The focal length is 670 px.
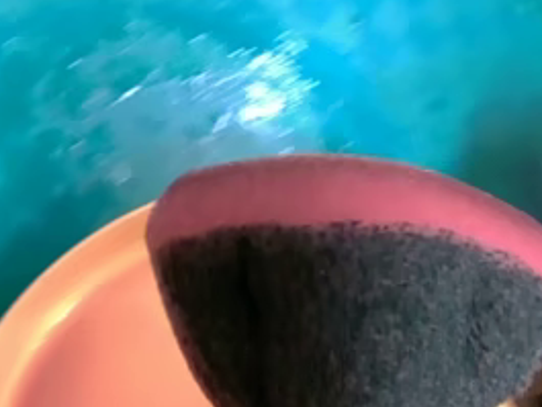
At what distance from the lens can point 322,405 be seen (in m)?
0.078

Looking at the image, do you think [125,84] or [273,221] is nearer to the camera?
[273,221]

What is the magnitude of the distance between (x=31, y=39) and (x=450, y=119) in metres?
0.134

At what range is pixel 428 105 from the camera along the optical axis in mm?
227

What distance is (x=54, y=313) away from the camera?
194mm

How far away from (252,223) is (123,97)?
0.139 meters

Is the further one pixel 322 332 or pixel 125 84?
pixel 125 84

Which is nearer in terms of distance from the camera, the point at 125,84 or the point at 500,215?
the point at 500,215

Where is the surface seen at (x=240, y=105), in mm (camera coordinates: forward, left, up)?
(215, 9, 30)

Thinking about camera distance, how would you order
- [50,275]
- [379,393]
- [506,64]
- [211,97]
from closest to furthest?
[379,393]
[50,275]
[211,97]
[506,64]

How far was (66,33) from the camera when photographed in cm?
20.7

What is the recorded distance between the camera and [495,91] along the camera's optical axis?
0.761ft

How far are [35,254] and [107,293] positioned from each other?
0.024 m

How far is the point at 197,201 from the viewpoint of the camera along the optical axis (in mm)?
86

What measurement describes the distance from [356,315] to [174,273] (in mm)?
24

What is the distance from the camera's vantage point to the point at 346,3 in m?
0.223

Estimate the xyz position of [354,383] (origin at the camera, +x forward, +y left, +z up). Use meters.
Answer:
(0.077, -0.010, -0.021)

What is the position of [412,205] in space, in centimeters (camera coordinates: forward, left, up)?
(8.0, -1.7, 0.0)

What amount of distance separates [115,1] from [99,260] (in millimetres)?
78

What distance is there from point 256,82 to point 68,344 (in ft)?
0.320

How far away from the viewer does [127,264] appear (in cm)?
19.8

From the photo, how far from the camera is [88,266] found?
0.195 m

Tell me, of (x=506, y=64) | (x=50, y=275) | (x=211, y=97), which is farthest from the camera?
(x=506, y=64)
